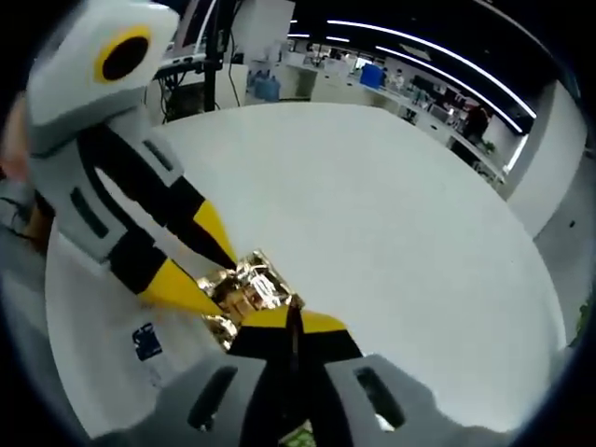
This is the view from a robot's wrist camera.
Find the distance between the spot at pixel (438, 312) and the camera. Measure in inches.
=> about 5.3 in
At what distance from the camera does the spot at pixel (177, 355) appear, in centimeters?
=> about 8.4 cm
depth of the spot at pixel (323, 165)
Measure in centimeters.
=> about 25.4 cm
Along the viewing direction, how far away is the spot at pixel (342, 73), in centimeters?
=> about 212.8 cm
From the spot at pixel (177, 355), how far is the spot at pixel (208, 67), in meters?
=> about 0.611 m
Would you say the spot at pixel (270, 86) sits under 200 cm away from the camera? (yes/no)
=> no
